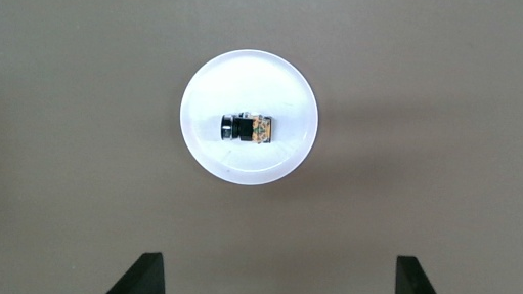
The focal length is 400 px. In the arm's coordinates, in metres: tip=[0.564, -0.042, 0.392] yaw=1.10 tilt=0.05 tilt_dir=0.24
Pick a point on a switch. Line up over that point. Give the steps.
Switch: at (247, 127)
Going straight down, the gripper lands at: (290, 122)
Offset right in the picture ≈ -0.056 m
Offset up in the picture ≈ -0.002 m
Picture right, in the arm's axes = (cos(yaw), sin(yaw)) = (cos(1.10), sin(1.10)) = (0.454, 0.891)
Picture up, in the arm's axes = (-sin(yaw), cos(yaw)) = (-0.891, 0.454)
Move = offset right × picture right + offset up × picture up = -0.056 × (0.454, 0.891) + (-0.002) × (-0.891, 0.454) = (-0.024, -0.051) m
Target = tip + move = (0.564, -0.042) + (-0.024, -0.051) = (0.540, -0.093) m
Length of the move = √((-0.024)² + (-0.051)²) = 0.056 m
Lined up before the move (within 0.02 m)? 0.056 ≥ 0.02, so no
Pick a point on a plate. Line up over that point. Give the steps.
Plate: at (226, 166)
Going straight down, the gripper lands at: (290, 122)
Offset right in the picture ≈ -0.090 m
Offset up in the picture ≈ -0.061 m
Picture right, in the arm's axes = (cos(yaw), sin(yaw)) = (cos(1.10), sin(1.10)) = (0.454, 0.891)
Picture up, in the arm's axes = (-sin(yaw), cos(yaw)) = (-0.891, 0.454)
Move = offset right × picture right + offset up × picture up = -0.090 × (0.454, 0.891) + (-0.061) × (-0.891, 0.454) = (0.013, -0.108) m
Target = tip + move = (0.564, -0.042) + (0.013, -0.108) = (0.577, -0.150) m
Length of the move = √(0.013² + (-0.108)²) = 0.109 m
Lined up before the move (within 0.02 m)? 0.109 ≥ 0.02, so no
